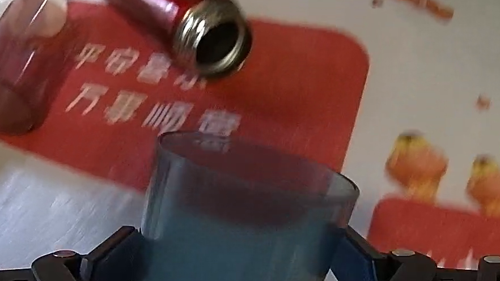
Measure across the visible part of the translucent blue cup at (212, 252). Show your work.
True size ≈ 5.4 cm
Opposite edges: (143, 239), (327, 274)
Size in the image = sqrt((327 - 143)^2 + (274 - 239)^2) = 187 px
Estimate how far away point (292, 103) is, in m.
0.271
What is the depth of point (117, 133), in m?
0.273
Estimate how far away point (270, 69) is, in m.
0.294
